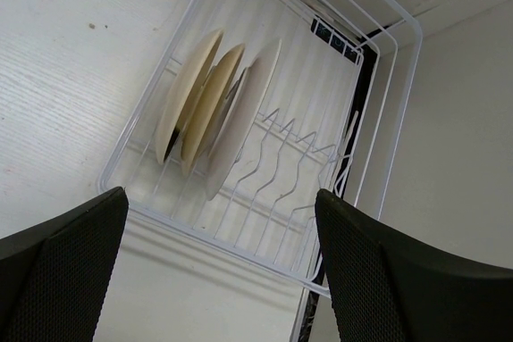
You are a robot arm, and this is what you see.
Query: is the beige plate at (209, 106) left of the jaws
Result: yep
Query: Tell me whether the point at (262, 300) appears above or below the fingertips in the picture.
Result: below
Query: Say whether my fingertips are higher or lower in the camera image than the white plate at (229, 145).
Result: lower
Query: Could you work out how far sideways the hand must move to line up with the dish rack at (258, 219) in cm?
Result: 3.6 cm right
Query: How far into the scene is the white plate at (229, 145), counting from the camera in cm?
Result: ~29.8 cm
